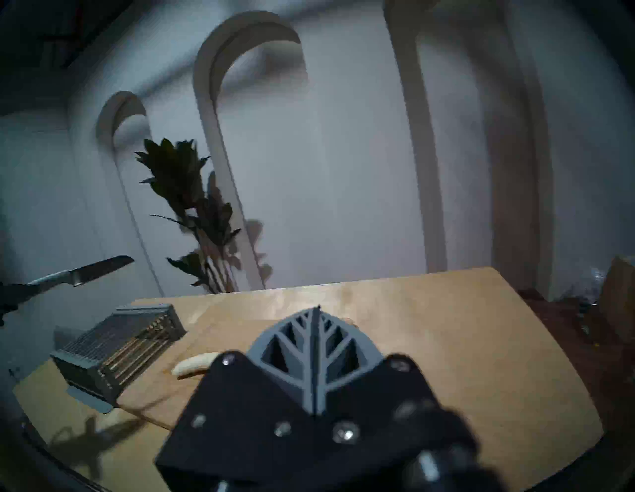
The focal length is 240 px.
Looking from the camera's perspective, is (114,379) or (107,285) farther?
(107,285)

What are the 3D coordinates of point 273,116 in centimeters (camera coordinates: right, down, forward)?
(-27.8, -90.4, 161.4)

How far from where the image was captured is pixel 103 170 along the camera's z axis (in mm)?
1962

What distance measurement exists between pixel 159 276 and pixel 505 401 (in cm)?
283.5

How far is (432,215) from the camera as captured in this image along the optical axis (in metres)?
1.555

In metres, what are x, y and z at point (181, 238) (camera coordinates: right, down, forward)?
(-1.205, -0.074, 2.131)

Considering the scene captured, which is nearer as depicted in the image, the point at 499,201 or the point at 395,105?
the point at 395,105

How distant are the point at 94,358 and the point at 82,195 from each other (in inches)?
105.35

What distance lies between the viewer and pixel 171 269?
7.560ft

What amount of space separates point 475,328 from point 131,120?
2.778 metres

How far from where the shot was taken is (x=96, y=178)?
199.2 cm

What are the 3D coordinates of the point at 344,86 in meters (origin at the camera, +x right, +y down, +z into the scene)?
(0.174, -0.911, 1.290)

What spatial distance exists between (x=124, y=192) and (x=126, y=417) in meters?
2.565

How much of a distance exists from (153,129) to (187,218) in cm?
79.3

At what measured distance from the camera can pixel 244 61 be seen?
1.538 metres

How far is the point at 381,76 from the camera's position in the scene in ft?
3.997

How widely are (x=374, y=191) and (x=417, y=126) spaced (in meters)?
0.501

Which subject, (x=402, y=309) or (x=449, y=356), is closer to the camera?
(x=449, y=356)

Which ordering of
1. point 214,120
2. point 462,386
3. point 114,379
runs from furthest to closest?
point 214,120 > point 114,379 > point 462,386

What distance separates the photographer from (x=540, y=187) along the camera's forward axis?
1265 mm

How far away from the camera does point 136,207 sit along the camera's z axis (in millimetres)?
2195

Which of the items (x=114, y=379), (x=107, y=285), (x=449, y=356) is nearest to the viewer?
(x=449, y=356)

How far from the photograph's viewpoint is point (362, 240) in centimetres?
156.9
